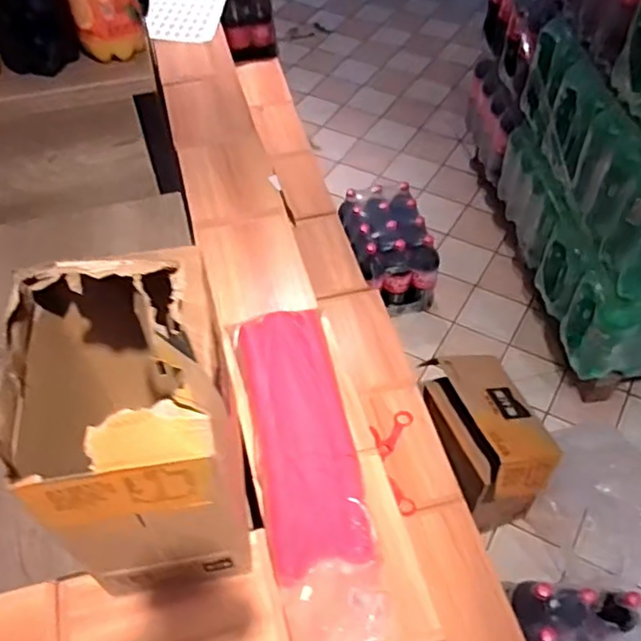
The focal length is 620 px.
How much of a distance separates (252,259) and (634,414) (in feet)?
4.112

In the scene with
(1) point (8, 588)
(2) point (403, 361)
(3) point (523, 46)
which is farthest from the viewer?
(3) point (523, 46)

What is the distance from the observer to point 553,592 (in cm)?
120.7

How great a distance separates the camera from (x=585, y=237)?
1.658m

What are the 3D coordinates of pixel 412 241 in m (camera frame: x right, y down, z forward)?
(0.277, -0.234, 1.903)

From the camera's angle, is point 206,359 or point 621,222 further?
point 621,222

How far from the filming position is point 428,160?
2.617 meters

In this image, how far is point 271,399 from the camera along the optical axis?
3.289 ft

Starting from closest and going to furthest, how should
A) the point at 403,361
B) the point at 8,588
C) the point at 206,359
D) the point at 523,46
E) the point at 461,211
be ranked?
1. the point at 206,359
2. the point at 8,588
3. the point at 403,361
4. the point at 523,46
5. the point at 461,211

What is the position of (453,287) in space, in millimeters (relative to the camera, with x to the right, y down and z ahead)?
(457, -109, 2149)

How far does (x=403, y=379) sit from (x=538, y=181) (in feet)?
2.818

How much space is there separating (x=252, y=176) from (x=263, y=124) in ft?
2.451

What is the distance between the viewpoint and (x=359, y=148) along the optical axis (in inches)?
106.13

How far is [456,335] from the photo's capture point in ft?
6.610

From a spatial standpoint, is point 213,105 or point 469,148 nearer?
point 213,105

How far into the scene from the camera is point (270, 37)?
2407mm

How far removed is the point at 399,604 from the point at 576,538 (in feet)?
3.050

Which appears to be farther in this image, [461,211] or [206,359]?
[461,211]

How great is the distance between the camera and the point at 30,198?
39.95 inches

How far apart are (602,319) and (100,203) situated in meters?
1.222

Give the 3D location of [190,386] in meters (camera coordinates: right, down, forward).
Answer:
(-0.128, 0.066, 0.605)

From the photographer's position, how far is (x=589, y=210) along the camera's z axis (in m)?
1.613

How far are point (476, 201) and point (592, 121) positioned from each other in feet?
2.897
